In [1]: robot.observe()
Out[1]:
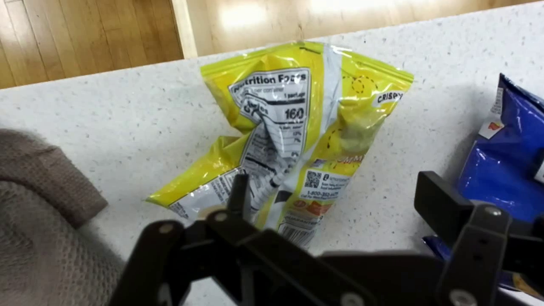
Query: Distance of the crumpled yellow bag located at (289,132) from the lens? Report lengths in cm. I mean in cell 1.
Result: ~16.7 cm
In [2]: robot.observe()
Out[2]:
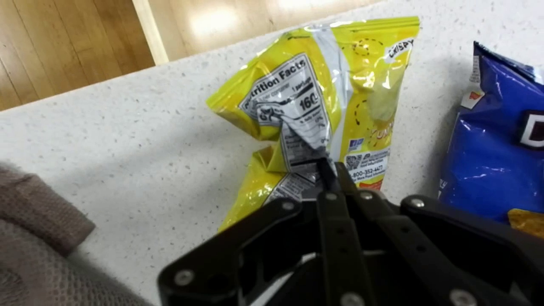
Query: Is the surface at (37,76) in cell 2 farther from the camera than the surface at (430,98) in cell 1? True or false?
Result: True
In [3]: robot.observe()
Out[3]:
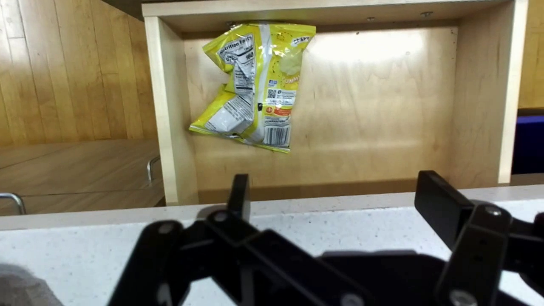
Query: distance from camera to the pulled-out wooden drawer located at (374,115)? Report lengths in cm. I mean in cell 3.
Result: ~39.9 cm
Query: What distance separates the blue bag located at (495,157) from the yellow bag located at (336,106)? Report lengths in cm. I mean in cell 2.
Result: ~14.4 cm
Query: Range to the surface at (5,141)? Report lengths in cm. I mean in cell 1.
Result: ~21.8 cm
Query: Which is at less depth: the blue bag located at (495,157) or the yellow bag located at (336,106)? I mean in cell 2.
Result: The yellow bag
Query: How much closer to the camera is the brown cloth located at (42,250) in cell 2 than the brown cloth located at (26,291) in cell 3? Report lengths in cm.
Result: 5.2 cm
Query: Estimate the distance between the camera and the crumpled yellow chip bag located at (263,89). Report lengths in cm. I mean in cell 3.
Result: ~34.7 cm
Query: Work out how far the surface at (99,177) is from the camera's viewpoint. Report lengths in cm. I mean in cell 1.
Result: ~23.9 cm
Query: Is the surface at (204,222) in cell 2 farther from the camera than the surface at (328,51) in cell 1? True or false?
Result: True
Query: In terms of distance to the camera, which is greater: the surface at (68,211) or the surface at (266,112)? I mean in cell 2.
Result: The surface at (68,211)
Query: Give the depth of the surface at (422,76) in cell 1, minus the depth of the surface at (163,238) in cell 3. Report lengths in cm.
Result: 12.4 cm
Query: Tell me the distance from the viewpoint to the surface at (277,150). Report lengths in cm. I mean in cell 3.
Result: ~39.9 cm
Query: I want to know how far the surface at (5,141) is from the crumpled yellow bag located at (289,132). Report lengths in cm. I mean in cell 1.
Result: ~20.3 cm
